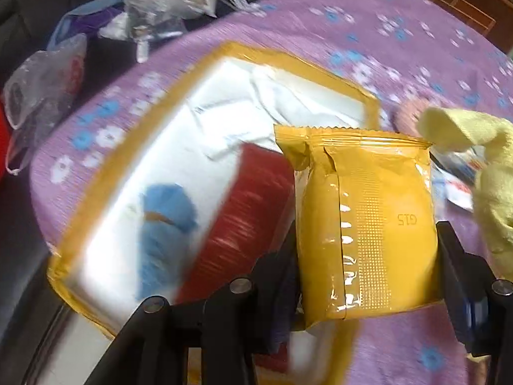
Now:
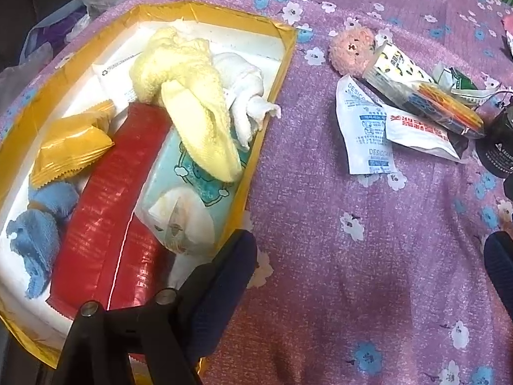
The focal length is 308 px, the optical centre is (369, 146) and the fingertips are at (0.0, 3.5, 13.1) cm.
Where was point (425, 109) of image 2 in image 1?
[471, 176]
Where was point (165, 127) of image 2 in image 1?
[286, 175]
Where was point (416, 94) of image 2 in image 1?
[465, 164]
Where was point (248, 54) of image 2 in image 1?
[331, 110]
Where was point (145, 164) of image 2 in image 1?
[274, 209]
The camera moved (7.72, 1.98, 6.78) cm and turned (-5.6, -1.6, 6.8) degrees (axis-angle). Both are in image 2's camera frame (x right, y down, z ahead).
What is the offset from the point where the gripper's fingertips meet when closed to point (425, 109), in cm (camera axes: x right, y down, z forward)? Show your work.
Match in image 1: (471, 176)
Lens distortion: too large to triangulate
Depth by eye ≈ 26.0 cm
Right of the camera = (x − centre x) × depth / focal length = (425 − 369) × 26.0 / 308 = 4.7 cm
Down from the camera = (y − centre y) × depth / focal length = (109 − 146) × 26.0 / 308 = -3.1 cm
Offset = (right, down, depth) − fingertips = (4.7, -3.1, 26.0) − (0.0, 3.5, 13.1) = (4.7, -6.6, 12.9) cm
Would the fingertips close on that exact spot? no
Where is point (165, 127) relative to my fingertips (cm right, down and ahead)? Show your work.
Match in image 1: (286, 175)
Lens distortion: too large to triangulate
Depth by eye ≈ 16.5 cm
Right of the camera ≈ -13.1 cm
Down from the camera ≈ -1.3 cm
Offset = (right, down, depth) − fingertips = (-13.1, -1.3, 16.5) − (0.0, 3.5, 13.1) = (-13.1, -4.8, 3.4) cm
Would the fingertips close on that exact spot? no
